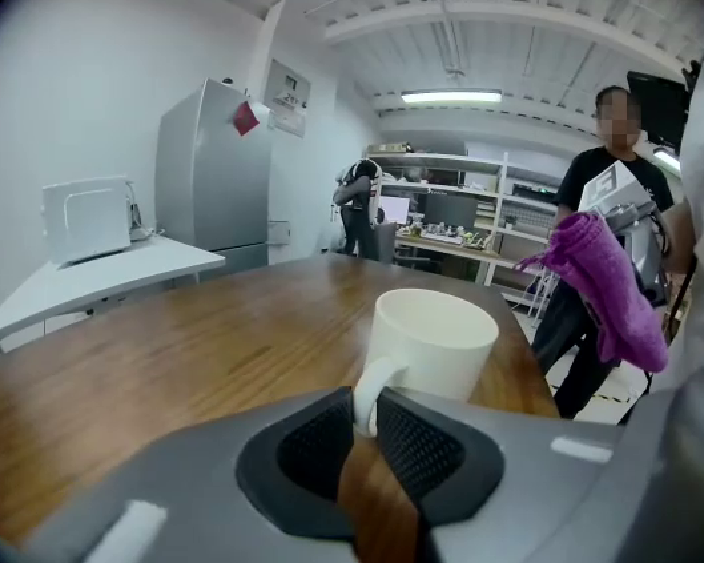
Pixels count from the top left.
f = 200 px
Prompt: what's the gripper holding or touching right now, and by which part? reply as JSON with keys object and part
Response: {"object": "white mug", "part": "handle"}

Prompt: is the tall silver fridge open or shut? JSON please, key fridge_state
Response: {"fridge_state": "shut"}

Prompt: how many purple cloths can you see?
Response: just one

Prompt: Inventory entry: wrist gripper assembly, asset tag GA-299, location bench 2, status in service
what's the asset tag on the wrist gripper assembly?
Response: GA-299

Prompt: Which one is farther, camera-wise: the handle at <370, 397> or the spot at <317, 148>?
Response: From the camera's viewpoint, the farther of the handle at <370, 397> and the spot at <317, 148> is the spot at <317, 148>.

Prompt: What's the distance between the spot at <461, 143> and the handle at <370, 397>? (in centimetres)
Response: From the spot at <461, 143> to the handle at <370, 397> it is 415.4 cm.

